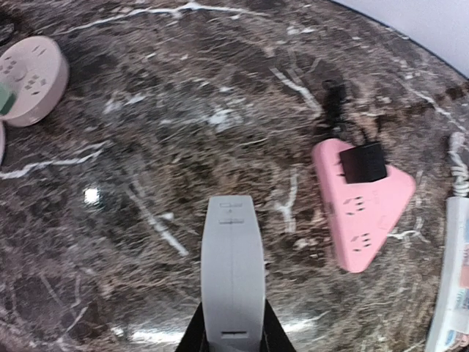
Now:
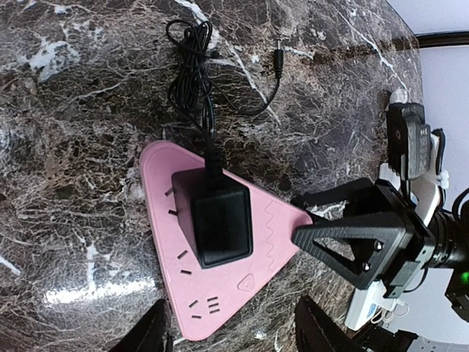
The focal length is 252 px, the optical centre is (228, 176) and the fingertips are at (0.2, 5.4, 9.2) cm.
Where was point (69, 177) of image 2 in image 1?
[237, 191]
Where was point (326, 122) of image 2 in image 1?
[397, 165]
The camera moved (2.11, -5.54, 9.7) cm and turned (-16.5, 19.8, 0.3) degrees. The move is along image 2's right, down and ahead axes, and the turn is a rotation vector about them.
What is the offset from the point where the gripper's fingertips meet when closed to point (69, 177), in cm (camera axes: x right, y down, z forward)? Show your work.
Match in image 1: (237, 191)
Lens distortion: too large to triangulate
Estimated depth ≈ 13.6 cm
Right of the camera ≈ -9.9 cm
Down from the camera ≈ 0.0 cm
From the fingertips = (right, down, depth) − fingertips = (-9.9, 0.0, 13.6) − (0.2, 5.4, 9.2) = (-10.1, -5.4, 4.4) cm
Would the fingertips close on that exact spot? no
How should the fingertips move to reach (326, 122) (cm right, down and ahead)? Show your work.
Match in image 1: (397, 165)
Lens distortion: too large to triangulate
Estimated depth ≈ 25.7 cm
Right of the camera ≈ 10.8 cm
Down from the camera ≈ -5.9 cm
From the fingertips = (right, down, depth) − fingertips = (10.8, -5.9, 25.7) − (0.2, 5.4, 9.2) = (10.6, -11.3, 16.5) cm
Would the fingertips close on that exact spot? no
